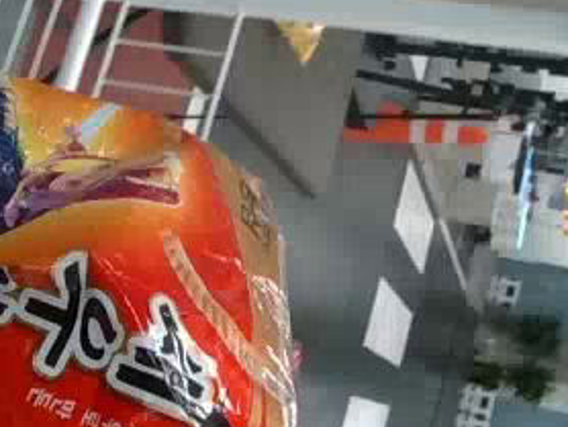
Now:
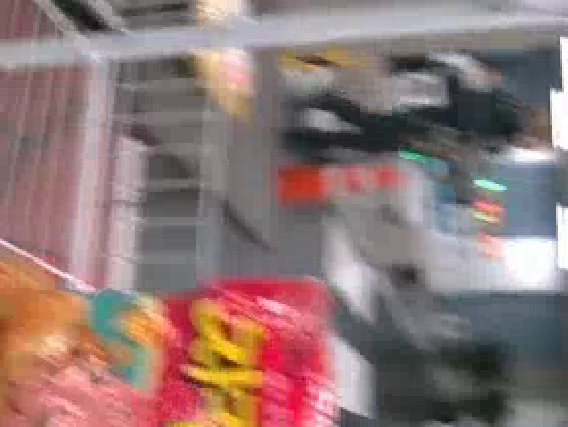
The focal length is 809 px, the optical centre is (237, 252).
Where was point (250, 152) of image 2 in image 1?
[318, 95]
